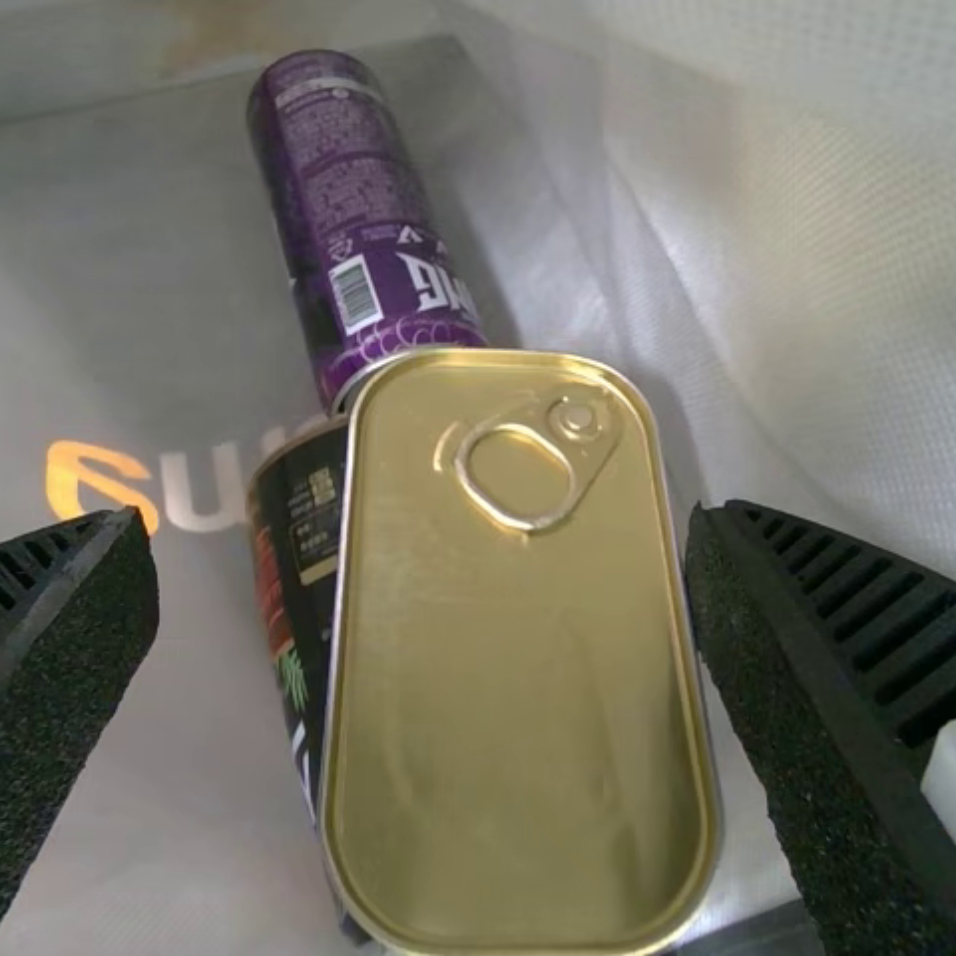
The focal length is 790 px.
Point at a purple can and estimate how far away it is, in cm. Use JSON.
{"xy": [363, 218], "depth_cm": 26.0}
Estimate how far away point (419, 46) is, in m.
0.367
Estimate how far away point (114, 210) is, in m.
0.321
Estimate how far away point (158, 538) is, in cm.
25.9
